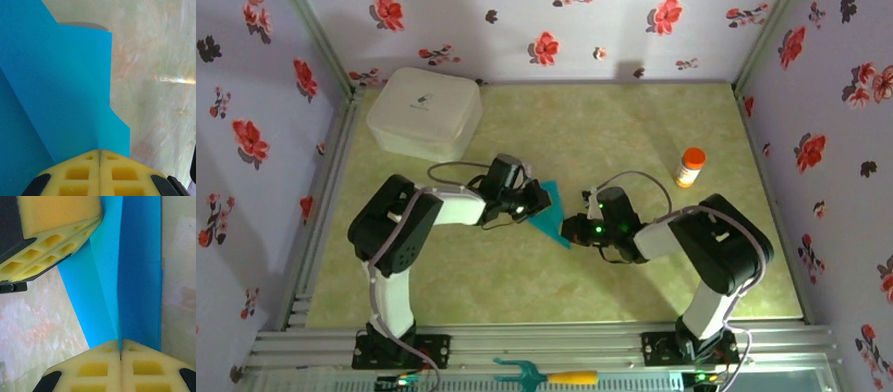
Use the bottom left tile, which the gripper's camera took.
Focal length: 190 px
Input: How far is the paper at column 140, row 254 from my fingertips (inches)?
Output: The fingertips are 1.8 in from the paper at column 140, row 254.
